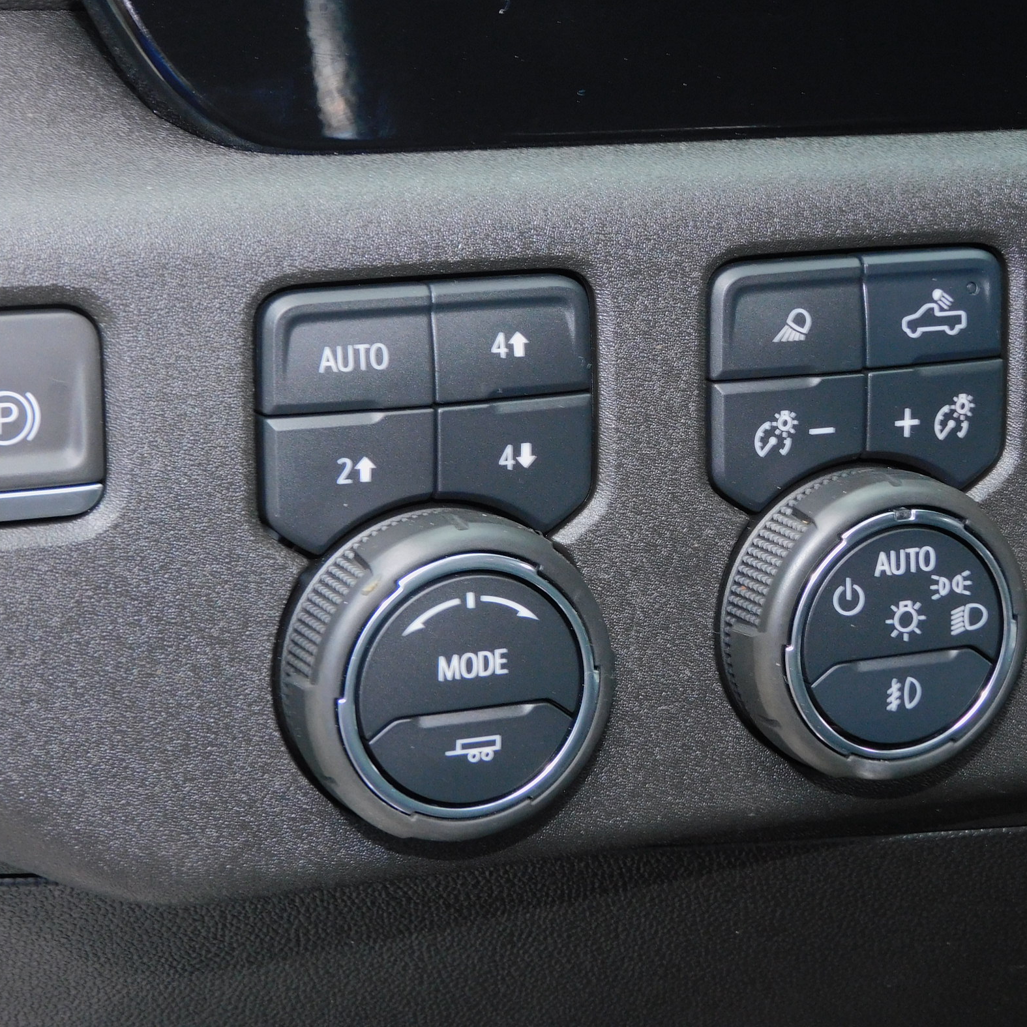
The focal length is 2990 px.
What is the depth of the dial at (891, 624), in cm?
43.9
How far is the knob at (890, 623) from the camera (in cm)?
43.9
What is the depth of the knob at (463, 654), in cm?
41.4
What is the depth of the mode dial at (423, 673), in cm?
41.4
